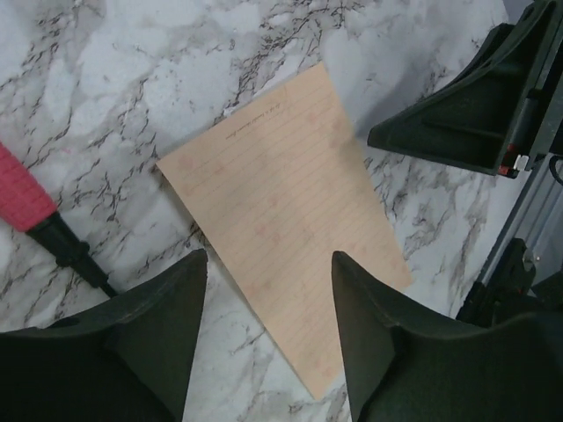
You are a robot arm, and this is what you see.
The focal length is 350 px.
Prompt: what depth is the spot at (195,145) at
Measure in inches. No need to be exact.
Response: About 8 in.

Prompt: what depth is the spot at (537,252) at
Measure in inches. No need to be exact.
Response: About 19 in.

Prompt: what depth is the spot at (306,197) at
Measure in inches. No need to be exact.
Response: About 10 in.

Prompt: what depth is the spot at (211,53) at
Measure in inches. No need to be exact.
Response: About 8 in.

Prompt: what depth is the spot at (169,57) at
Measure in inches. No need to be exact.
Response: About 8 in.

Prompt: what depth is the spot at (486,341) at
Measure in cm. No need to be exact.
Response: About 4 cm.

